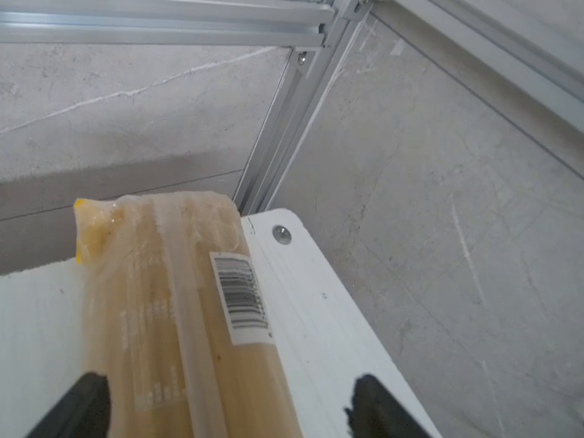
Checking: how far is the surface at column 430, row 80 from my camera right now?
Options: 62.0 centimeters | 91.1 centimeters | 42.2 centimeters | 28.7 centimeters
28.7 centimeters
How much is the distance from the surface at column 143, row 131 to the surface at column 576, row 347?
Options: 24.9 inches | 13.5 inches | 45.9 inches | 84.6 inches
13.5 inches
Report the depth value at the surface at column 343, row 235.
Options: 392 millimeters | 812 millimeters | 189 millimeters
392 millimeters
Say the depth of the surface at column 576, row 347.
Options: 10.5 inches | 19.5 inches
10.5 inches
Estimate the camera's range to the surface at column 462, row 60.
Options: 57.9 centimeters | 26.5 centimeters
26.5 centimeters
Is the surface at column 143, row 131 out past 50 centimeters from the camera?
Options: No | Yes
No
